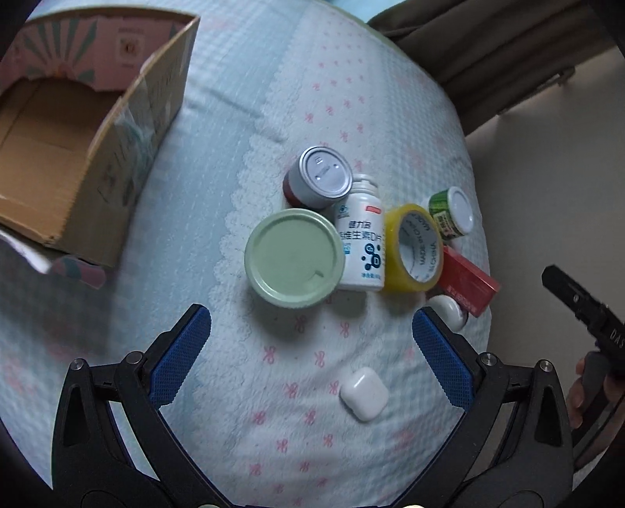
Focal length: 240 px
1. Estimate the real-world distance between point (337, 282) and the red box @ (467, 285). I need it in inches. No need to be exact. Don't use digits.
Seven inches.
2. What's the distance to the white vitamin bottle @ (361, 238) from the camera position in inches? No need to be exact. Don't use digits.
Seven inches.
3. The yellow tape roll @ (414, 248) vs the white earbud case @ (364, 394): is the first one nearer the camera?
No.
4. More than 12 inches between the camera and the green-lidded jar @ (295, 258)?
No.
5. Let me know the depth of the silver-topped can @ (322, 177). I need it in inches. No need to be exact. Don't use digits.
Seven inches.
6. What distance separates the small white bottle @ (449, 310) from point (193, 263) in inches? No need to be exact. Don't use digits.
Ten inches.
